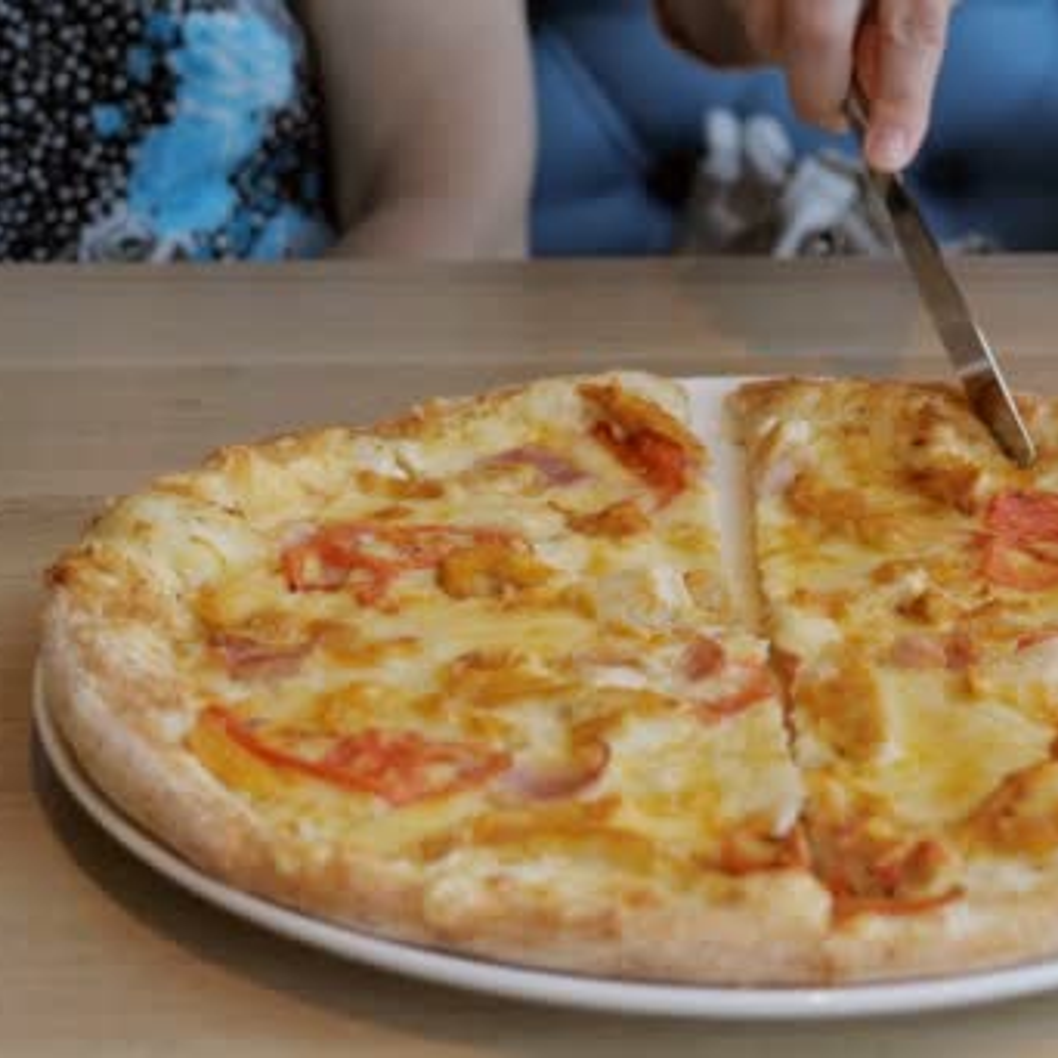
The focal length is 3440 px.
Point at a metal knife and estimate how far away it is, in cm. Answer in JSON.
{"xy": [948, 307], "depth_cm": 93.4}
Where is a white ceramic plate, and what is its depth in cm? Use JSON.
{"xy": [827, 1000], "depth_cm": 68.1}
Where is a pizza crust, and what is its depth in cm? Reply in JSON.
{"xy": [765, 911], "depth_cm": 68.7}
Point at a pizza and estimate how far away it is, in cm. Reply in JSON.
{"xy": [731, 672], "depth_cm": 79.1}
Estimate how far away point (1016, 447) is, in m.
0.907
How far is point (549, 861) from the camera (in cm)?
71.1
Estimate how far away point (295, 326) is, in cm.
108.6
